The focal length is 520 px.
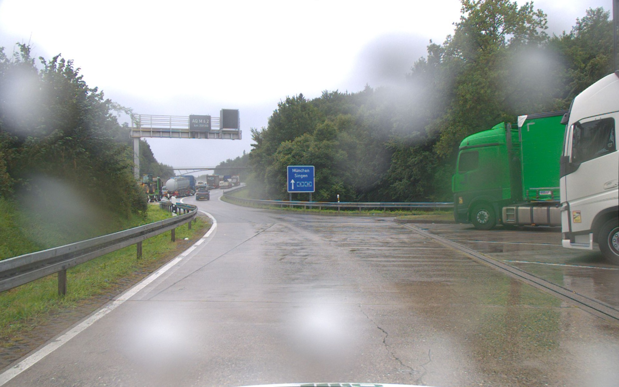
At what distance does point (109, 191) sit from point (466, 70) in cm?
1619

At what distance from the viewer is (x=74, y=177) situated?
1801 centimetres

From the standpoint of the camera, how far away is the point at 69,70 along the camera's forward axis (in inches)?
631

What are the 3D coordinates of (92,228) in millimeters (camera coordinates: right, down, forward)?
(-6957, 1135, 16310)

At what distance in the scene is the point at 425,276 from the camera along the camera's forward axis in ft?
30.2

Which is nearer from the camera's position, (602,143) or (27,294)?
(27,294)

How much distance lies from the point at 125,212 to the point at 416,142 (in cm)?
3558

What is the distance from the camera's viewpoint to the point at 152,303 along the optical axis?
683 centimetres

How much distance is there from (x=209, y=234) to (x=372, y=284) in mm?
10260

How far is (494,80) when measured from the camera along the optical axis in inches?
875

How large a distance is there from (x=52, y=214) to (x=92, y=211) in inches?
175

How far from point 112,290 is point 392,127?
53.6m

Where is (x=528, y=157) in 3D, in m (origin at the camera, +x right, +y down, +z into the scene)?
(7.70, -1.13, 18.72)

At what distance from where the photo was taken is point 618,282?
338 inches

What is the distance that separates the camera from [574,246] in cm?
1129

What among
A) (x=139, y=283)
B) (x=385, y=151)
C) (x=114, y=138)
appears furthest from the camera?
(x=385, y=151)

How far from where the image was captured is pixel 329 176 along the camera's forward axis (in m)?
51.6

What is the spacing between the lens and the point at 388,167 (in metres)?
60.3

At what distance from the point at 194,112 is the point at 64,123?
2721 cm

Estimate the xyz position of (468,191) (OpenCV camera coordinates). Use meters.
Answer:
(6.08, 0.05, 20.60)

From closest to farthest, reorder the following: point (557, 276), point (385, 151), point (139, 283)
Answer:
point (139, 283) → point (557, 276) → point (385, 151)

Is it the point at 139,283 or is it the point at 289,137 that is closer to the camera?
the point at 139,283

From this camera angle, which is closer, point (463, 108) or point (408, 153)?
point (463, 108)
